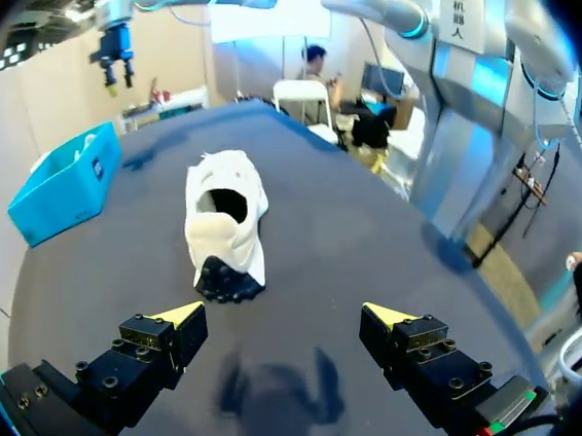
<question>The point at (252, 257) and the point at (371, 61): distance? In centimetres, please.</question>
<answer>299.2</answer>
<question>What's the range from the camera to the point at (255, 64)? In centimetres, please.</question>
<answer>180.8</answer>
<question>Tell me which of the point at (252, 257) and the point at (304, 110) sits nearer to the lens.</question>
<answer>point at (252, 257)</answer>
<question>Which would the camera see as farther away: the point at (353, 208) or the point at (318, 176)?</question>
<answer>point at (318, 176)</answer>
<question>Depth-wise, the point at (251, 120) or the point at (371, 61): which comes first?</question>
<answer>point at (251, 120)</answer>
